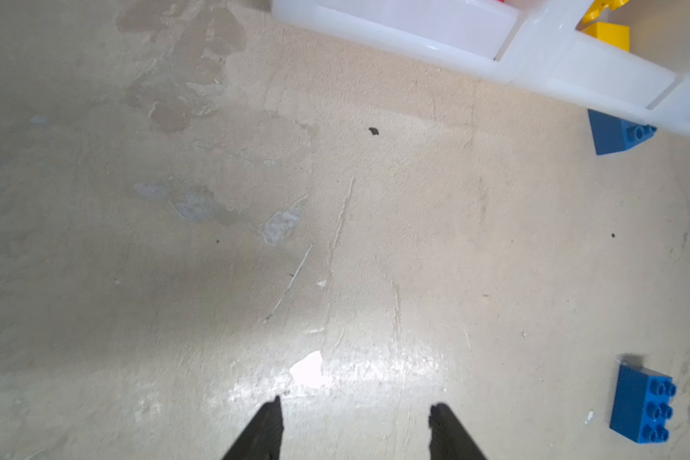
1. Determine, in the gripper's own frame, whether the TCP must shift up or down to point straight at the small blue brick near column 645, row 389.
Down
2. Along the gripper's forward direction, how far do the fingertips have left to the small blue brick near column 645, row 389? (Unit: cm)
9.7 cm
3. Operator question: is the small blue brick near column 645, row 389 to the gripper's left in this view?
No
